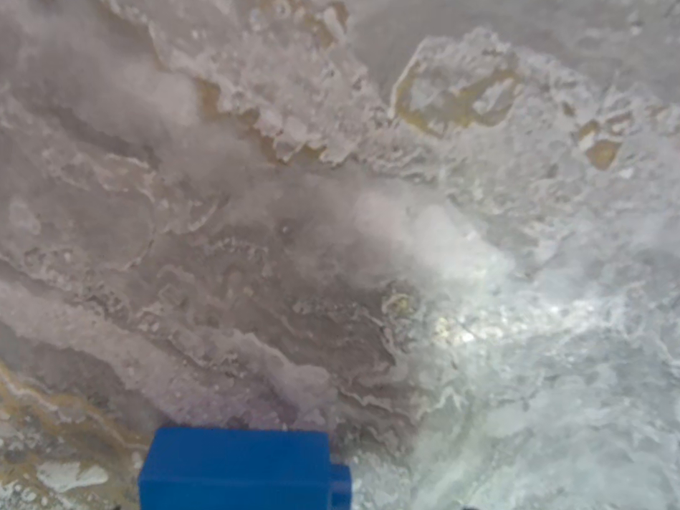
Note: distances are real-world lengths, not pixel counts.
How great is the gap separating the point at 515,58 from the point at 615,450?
0.281 feet

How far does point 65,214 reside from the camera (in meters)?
0.089

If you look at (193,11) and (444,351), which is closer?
(193,11)

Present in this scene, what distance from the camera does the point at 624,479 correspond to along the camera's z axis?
0.120 meters

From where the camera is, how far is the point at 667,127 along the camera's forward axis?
3.73 inches

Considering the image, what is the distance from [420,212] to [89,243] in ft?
0.214

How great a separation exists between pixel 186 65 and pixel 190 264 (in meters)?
0.035

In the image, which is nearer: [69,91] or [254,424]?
[69,91]

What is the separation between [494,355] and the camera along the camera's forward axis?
10.6 centimetres

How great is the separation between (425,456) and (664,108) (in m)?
0.080

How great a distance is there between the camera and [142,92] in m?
0.083

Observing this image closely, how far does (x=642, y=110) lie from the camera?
3.67 inches

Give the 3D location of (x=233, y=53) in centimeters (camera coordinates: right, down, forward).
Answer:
(-1.9, -3.3, 8.3)

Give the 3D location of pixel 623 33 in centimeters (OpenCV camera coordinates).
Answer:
(4.8, -3.5, 8.9)

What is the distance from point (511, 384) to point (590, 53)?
6.3 centimetres

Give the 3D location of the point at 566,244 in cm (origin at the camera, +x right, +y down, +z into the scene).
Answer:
(4.4, -0.2, 10.0)

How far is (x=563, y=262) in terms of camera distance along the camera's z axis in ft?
0.332

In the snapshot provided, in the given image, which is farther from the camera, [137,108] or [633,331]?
[633,331]

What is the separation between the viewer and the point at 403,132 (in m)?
0.090

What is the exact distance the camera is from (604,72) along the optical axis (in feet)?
0.297

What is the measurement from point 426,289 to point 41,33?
3.30 inches
